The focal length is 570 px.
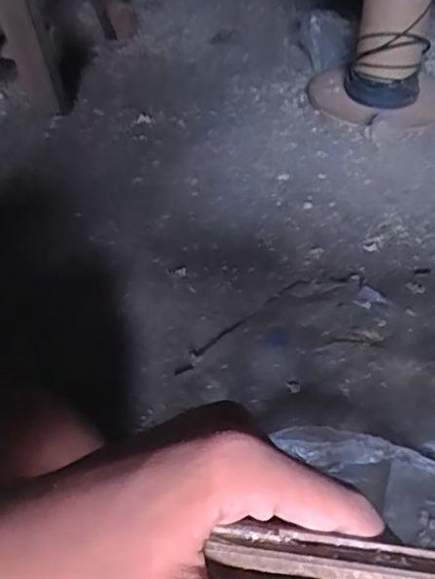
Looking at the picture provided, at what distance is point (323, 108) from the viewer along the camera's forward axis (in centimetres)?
110.2

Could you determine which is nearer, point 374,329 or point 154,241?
point 374,329

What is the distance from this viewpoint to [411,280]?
76.9cm

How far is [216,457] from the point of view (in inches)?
6.78

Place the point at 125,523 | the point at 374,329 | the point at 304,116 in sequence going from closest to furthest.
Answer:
the point at 125,523, the point at 374,329, the point at 304,116

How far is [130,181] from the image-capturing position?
3.098ft

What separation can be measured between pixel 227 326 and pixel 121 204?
0.296m

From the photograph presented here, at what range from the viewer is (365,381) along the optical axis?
64.9 centimetres

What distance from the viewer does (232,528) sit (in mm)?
184

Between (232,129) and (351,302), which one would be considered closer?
(351,302)

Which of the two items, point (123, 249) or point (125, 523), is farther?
point (123, 249)

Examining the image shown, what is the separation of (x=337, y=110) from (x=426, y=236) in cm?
37.2

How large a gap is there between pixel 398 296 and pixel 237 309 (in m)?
0.213

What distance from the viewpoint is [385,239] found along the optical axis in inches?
33.01

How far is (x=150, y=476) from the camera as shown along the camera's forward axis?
0.585ft

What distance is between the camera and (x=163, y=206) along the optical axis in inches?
35.37

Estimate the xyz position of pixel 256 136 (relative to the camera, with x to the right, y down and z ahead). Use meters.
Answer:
(0.071, -0.266, 1.029)

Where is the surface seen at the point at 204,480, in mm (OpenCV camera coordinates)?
(-4, 58, 171)

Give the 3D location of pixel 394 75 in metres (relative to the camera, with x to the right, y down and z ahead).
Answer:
(0.322, -0.386, 1.057)

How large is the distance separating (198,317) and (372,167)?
44.0cm

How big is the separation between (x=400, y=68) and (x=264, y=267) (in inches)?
20.26

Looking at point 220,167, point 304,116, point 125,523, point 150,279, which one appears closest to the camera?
point 125,523

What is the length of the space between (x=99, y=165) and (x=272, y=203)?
0.283 meters
